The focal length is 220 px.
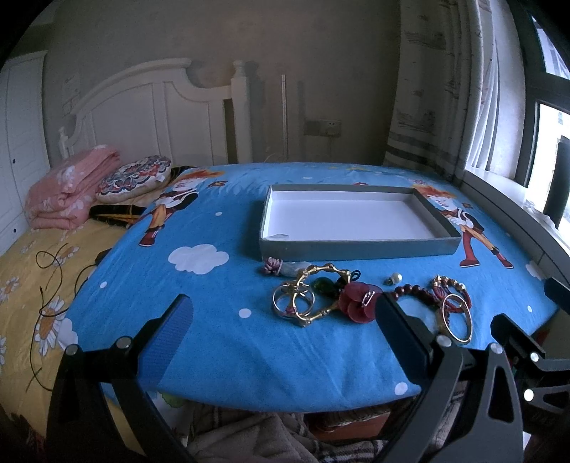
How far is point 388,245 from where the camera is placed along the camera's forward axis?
9.95 inches

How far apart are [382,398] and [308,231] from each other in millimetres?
240

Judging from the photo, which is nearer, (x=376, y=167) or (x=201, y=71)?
(x=376, y=167)

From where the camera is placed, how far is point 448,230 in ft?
0.925

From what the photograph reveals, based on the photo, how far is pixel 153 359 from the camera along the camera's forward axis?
62 millimetres

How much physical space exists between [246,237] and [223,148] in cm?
85.8

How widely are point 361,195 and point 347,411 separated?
357 mm

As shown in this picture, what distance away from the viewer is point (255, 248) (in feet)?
0.964

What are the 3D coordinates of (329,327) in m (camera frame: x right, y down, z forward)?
(0.043, 0.088, 0.191)

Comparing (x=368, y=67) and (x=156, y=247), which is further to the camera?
(x=368, y=67)

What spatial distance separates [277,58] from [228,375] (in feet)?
3.721

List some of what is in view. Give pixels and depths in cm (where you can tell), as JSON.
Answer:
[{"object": "white headboard", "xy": [149, 114], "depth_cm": 88.6}, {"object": "red bead bracelet", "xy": [415, 291]}, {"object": "red flower brooch", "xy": [356, 303], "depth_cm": 19.1}]

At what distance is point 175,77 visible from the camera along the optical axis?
792 millimetres

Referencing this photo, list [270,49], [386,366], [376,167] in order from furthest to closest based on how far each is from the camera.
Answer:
[270,49]
[376,167]
[386,366]

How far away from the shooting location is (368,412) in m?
0.132

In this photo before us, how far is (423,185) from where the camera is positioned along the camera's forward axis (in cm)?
49.6

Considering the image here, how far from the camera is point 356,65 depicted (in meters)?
0.775

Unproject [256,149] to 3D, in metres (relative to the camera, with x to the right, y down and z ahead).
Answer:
(-0.138, -0.422, 1.030)
